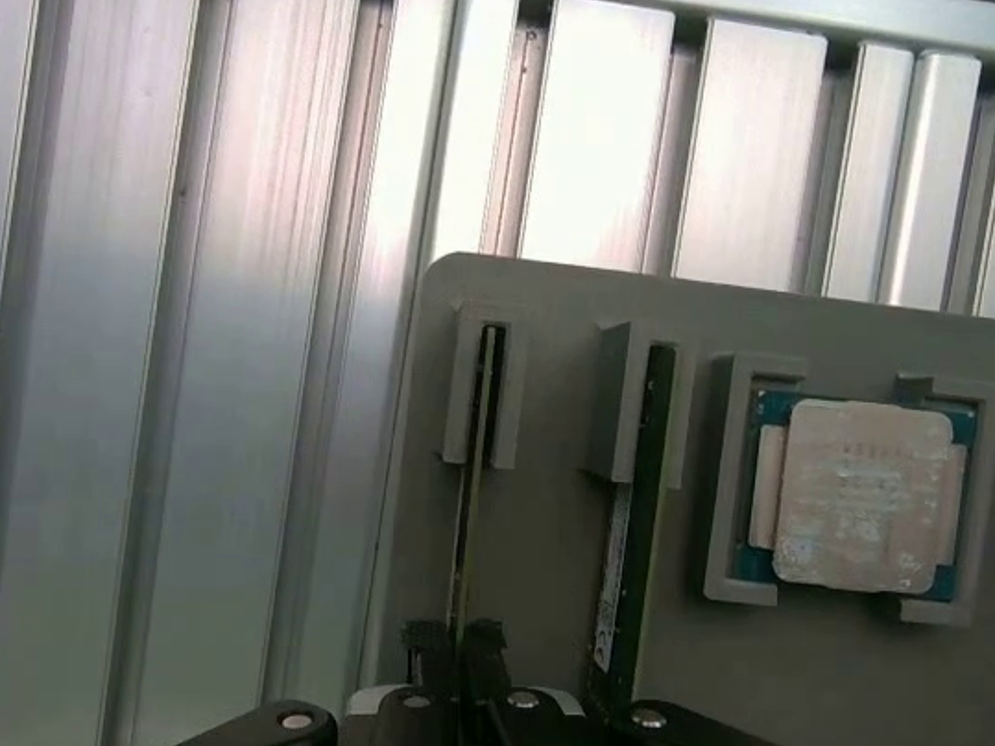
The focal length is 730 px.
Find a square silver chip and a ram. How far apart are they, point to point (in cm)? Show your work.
Square silver chip: at (864, 493), depth ~ 16.3 cm
Ram: at (473, 486), depth ~ 15.6 cm
Gap across the image ~ 8.9 cm
Depth gap = 16.3 - 15.6 = 0.7 cm
Distance = sqrt(gap across the image**2 + depth gap**2) = sqrt(8.9**2 + 0.7**2) = 8.9 cm
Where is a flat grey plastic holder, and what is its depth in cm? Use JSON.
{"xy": [866, 724], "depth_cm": 17.7}
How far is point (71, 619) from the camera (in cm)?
18.5
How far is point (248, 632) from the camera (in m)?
0.18
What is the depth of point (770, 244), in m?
0.18
